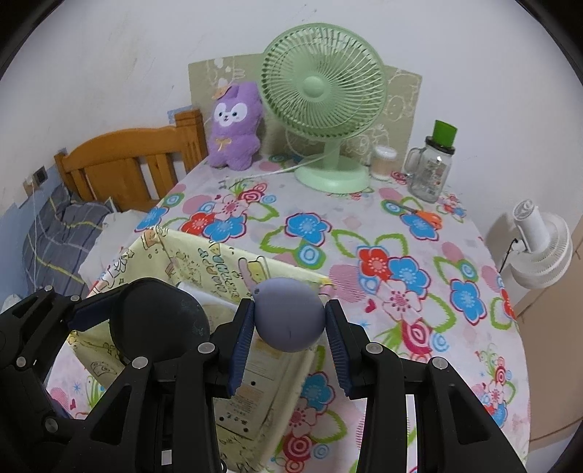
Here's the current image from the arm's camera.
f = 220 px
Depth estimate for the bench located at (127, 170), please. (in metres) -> about 0.628 m
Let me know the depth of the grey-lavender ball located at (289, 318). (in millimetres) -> about 113 mm
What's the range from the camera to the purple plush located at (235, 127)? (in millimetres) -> about 444 mm
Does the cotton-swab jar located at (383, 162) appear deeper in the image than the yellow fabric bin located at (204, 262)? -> yes
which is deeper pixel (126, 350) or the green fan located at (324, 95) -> the green fan located at (324, 95)
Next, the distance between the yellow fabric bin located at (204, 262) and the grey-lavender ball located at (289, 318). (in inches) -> about 5.0 in
